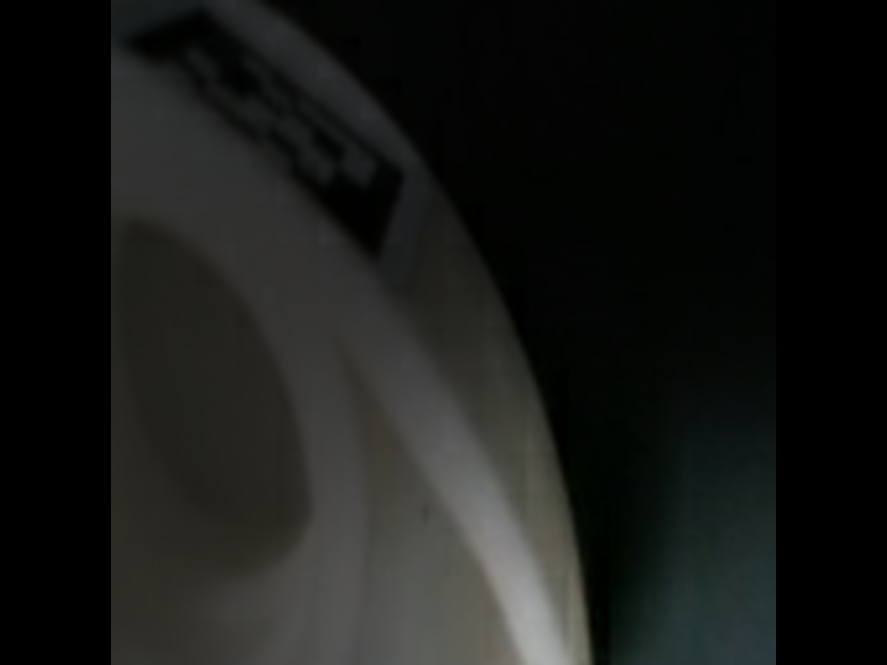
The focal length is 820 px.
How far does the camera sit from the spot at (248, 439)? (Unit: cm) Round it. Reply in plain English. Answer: Roughly 8 centimeters.
